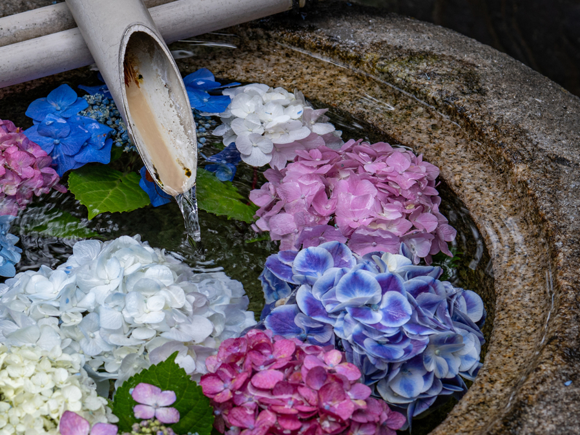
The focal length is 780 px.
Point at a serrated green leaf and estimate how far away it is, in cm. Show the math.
Position in the image: (107, 189)
Opposite edges: (68, 181), (149, 199)
Span in the image = sqrt((149 - 68)^2 + (199 - 181)^2) = 83 px
Physical span ≈ 7.0 cm
Distance from the camera = focal length * physical span / span in the image = 780 * 7.0 / 83 = 65.8 cm
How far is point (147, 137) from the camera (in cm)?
62.6
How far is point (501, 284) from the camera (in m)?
0.575
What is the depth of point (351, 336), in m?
0.499
